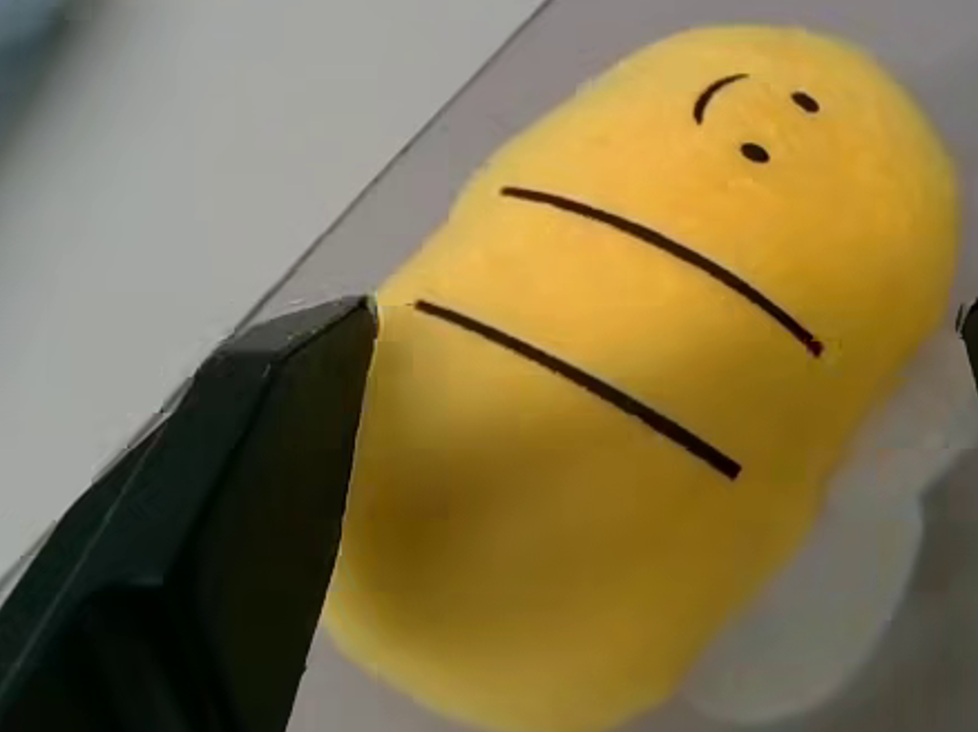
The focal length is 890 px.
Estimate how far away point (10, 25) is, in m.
0.20
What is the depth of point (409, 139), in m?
0.18
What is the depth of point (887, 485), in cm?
12.2
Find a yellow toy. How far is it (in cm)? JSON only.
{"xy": [653, 320], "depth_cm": 9.6}
